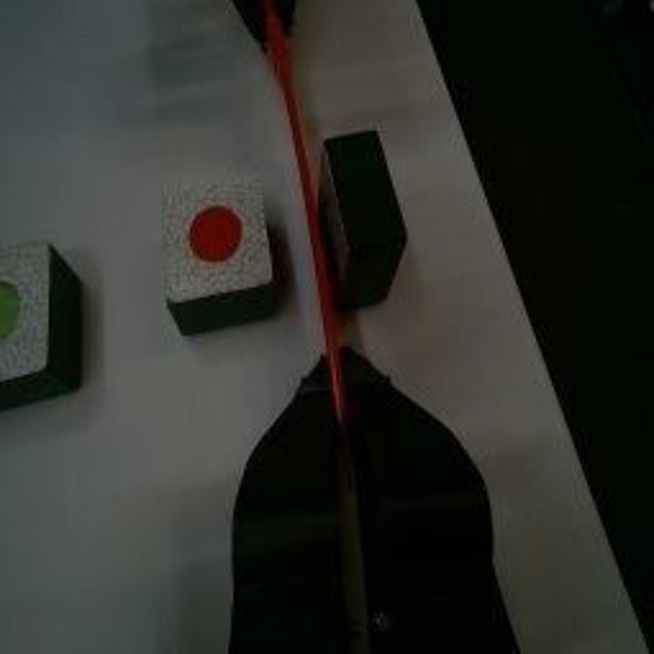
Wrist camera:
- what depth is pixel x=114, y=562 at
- About 0.132 metres
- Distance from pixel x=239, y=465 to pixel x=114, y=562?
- About 0.047 metres
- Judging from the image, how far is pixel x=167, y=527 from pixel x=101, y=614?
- About 0.028 metres
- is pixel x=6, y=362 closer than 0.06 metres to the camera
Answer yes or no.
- No
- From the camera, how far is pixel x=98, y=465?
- About 0.140 metres
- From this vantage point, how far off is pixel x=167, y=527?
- About 0.136 metres
